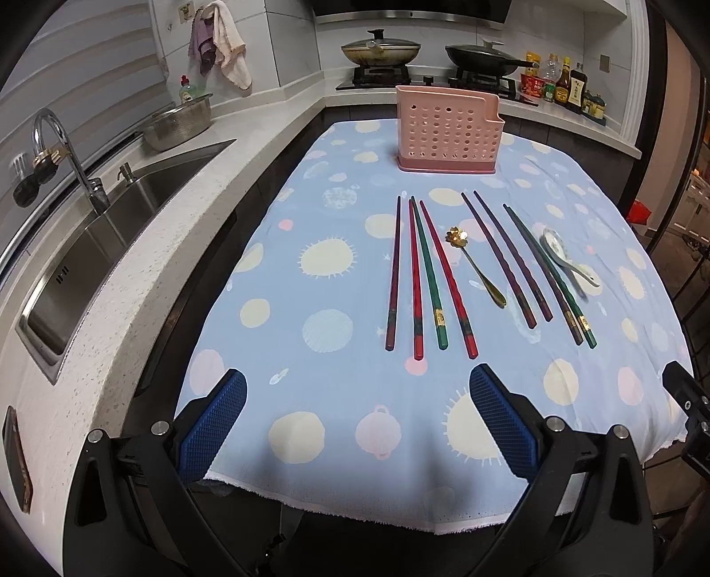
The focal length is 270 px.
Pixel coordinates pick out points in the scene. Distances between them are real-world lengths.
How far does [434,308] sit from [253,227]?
0.322m

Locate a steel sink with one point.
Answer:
(89, 231)

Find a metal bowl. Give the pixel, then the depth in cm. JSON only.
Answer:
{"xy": [180, 127], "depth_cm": 57.5}

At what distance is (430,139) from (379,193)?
0.436 feet

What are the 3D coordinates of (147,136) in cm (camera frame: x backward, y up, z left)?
(-55.3, 46.2, 63.5)

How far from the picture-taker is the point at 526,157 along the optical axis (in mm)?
479

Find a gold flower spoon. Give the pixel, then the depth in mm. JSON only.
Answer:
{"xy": [477, 266], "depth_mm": 286}

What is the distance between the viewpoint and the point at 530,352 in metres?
0.214

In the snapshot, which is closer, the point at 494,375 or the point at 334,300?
the point at 494,375

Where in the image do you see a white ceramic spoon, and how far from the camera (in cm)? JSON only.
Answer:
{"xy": [564, 255], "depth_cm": 28.0}

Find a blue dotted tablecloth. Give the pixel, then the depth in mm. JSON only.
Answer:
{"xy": [320, 284], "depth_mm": 287}

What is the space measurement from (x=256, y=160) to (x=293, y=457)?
43.9 centimetres

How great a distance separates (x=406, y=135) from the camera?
0.388 meters

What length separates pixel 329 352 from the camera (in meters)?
0.236

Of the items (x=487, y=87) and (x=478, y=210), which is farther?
(x=487, y=87)

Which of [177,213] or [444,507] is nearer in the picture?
[444,507]

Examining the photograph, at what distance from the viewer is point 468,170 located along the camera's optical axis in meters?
0.425

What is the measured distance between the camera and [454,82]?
0.730 metres

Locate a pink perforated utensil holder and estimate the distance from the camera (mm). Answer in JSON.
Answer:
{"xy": [447, 130], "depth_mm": 368}

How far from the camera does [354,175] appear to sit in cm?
42.6

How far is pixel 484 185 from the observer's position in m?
0.398

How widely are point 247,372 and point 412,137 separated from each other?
0.409 metres

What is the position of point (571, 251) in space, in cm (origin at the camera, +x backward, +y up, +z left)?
(-29.1, 5.1, -30.1)
